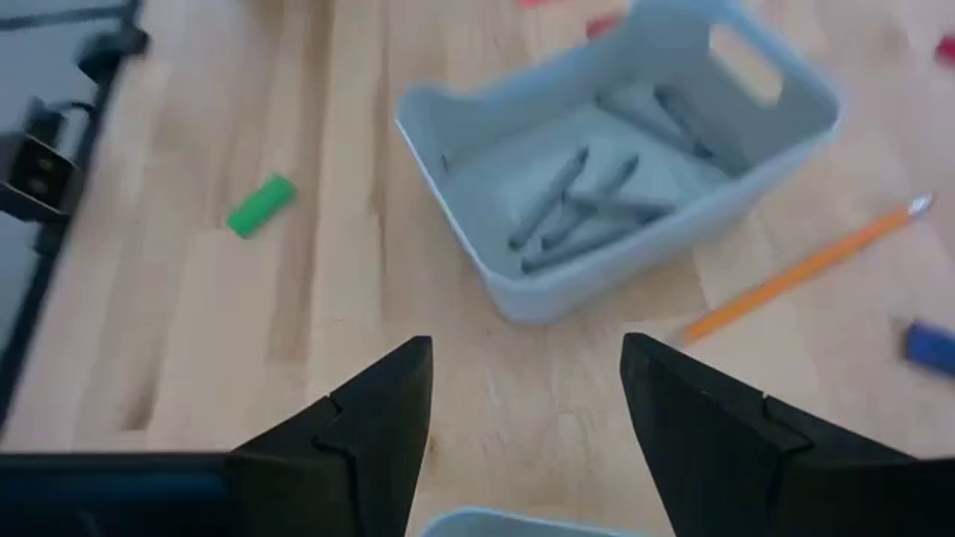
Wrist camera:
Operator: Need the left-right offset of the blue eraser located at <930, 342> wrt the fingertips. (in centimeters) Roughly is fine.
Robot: right: 22 cm
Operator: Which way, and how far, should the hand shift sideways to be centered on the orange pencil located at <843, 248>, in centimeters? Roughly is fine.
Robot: right: 20 cm
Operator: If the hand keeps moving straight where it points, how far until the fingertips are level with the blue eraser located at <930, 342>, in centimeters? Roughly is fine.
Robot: 12 cm
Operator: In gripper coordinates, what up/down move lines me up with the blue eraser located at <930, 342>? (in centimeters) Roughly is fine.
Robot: down: 7 cm
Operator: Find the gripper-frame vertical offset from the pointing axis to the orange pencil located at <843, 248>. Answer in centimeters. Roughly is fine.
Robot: down: 3 cm
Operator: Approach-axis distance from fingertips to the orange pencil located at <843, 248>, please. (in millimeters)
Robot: 167 mm
